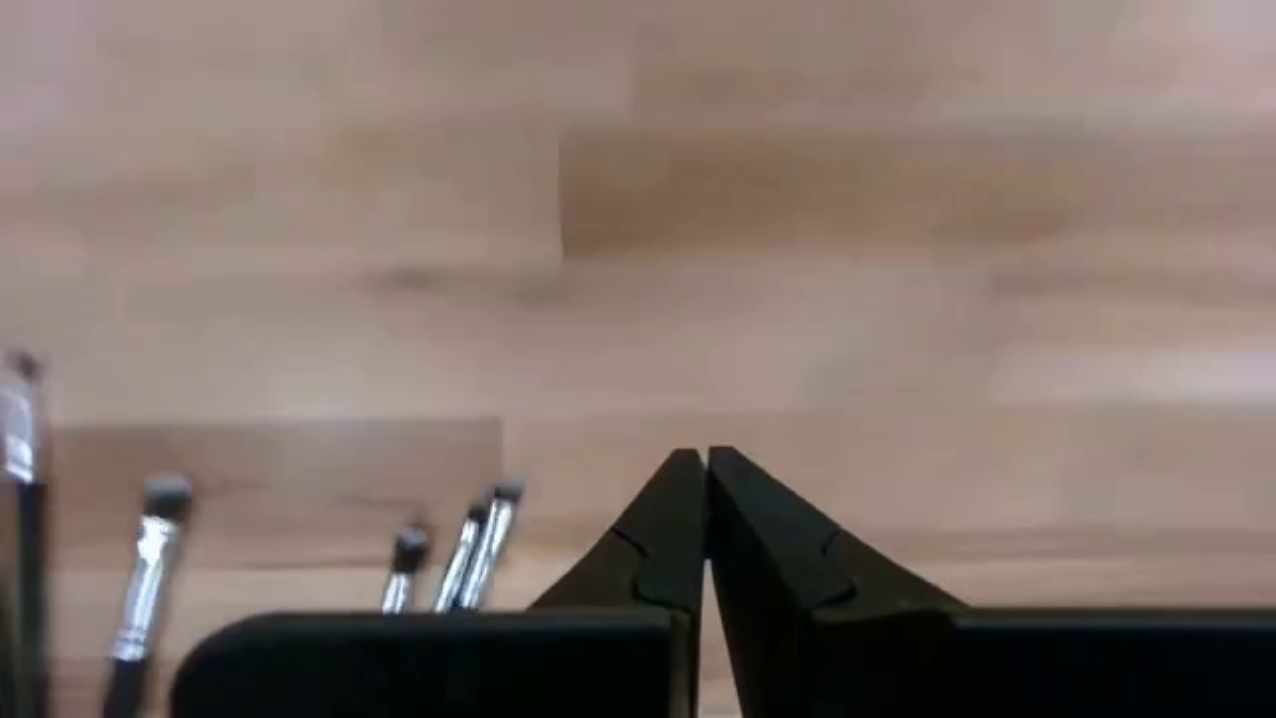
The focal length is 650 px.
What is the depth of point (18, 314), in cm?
19.2
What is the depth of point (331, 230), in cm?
18.7
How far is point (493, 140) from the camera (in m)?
0.185
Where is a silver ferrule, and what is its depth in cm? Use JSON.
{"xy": [156, 531], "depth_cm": 18.8}
